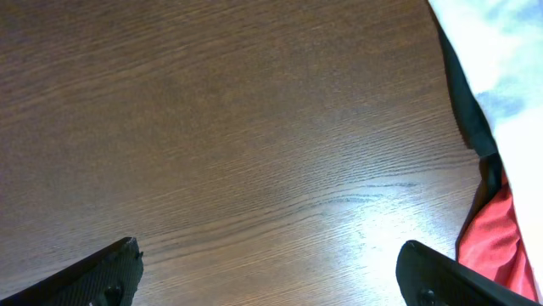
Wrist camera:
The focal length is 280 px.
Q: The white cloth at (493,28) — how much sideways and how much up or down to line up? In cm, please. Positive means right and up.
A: [18.2, 7.0]
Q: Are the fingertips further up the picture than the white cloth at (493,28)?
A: no
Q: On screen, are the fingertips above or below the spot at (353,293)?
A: above
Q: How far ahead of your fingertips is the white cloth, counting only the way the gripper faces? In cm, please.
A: 17.4
